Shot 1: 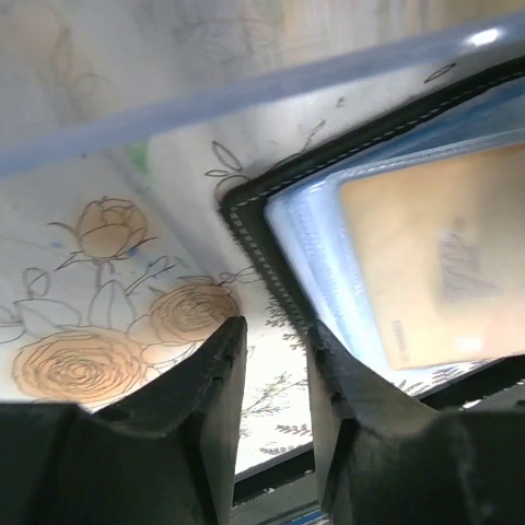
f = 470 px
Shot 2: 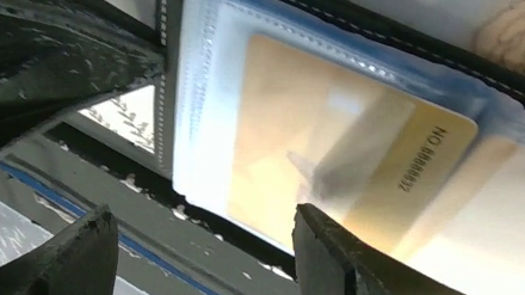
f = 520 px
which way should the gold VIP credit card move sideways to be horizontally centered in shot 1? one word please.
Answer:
Left
